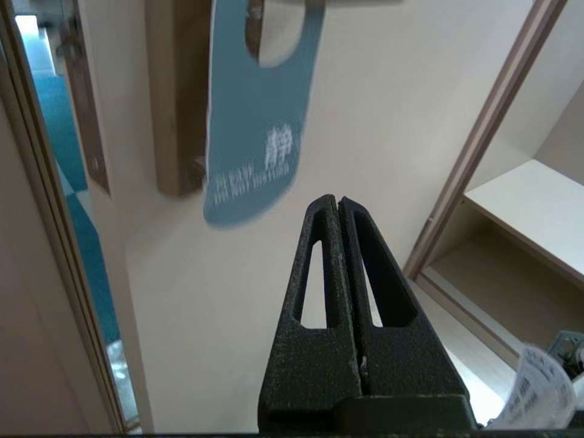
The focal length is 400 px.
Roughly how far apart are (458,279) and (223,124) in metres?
1.283

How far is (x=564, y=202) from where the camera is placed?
109.2 cm

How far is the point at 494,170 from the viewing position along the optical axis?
42.07 inches

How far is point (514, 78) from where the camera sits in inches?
30.32

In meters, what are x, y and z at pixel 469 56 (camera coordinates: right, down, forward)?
(0.273, -0.249, 0.599)

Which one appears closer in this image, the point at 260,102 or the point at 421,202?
the point at 260,102

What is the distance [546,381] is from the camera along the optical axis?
1.169ft

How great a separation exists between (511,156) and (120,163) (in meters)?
1.101

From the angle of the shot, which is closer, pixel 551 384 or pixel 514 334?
pixel 551 384

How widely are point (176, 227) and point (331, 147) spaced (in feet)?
0.781

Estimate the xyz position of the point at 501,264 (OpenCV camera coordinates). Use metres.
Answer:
(0.732, 0.160, 1.353)

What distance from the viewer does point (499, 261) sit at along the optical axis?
4.479 feet

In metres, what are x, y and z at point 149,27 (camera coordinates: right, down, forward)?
(-0.074, -0.100, 0.208)

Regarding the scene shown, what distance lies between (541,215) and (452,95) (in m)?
0.616

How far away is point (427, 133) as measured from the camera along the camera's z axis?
2.203 ft

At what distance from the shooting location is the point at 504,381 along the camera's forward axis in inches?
43.63

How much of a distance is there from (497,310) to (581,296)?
0.976 feet

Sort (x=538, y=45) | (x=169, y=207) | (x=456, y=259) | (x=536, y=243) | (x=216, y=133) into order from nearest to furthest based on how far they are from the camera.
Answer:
(x=216, y=133) < (x=169, y=207) < (x=538, y=45) < (x=536, y=243) < (x=456, y=259)

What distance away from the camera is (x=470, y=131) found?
2.691ft

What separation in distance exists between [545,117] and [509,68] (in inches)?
16.40

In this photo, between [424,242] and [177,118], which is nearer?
[177,118]

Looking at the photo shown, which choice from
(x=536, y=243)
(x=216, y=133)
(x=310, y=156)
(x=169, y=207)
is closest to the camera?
(x=216, y=133)

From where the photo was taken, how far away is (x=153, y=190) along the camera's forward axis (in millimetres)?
280
